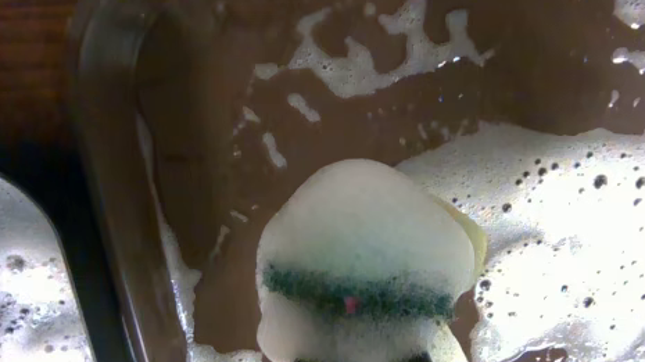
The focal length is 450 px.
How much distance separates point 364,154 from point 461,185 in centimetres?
3.8

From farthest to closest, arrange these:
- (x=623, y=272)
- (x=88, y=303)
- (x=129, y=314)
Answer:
1. (x=623, y=272)
2. (x=129, y=314)
3. (x=88, y=303)

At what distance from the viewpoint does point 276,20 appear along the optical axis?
5.51 inches

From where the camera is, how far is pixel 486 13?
0.140 m

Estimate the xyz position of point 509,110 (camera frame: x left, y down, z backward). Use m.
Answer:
(-0.066, -0.025, -0.151)

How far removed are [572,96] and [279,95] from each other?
0.102 m

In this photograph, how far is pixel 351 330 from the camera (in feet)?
0.262

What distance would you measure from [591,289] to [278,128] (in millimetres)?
143

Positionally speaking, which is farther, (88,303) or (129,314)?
(129,314)

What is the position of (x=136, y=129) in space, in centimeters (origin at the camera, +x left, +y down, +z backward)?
(5.9, -1.6, -14.9)

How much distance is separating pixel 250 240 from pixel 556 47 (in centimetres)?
12.6

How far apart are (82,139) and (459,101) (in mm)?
118

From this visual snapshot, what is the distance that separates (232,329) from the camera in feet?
0.578

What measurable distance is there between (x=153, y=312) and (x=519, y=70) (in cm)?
15.2

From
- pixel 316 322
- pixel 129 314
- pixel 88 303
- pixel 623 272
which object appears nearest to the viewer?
pixel 316 322

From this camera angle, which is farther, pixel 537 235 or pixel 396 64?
pixel 537 235

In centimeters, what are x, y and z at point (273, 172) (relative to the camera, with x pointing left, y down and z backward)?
(1.6, -0.3, -15.6)

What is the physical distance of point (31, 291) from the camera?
16.6 cm

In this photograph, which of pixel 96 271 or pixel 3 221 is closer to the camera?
pixel 96 271

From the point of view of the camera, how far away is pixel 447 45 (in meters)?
0.144

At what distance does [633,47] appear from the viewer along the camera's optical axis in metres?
0.145

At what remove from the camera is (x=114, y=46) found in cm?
13.6

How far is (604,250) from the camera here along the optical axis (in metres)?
0.171
